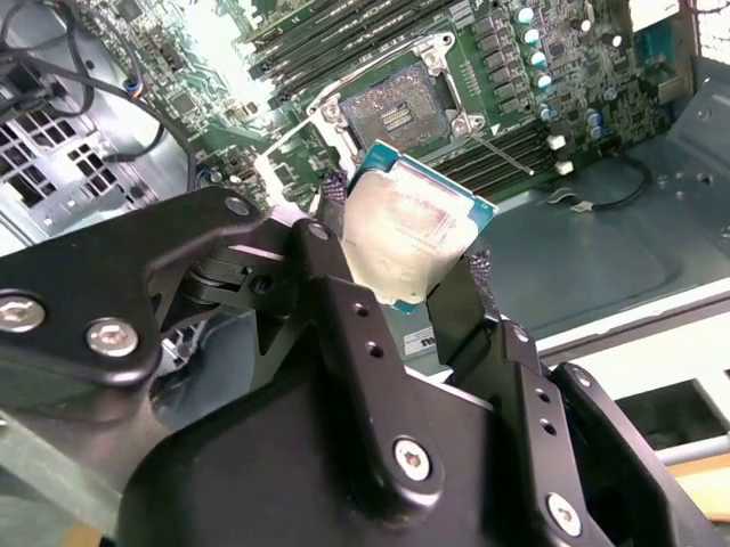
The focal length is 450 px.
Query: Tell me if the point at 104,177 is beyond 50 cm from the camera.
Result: no
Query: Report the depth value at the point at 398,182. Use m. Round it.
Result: 0.13 m
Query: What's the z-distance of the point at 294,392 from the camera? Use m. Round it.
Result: 0.07 m
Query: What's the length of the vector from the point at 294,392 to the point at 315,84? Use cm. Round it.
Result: 26 cm
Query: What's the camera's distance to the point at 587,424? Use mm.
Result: 102 mm
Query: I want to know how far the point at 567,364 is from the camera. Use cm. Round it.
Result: 12 cm
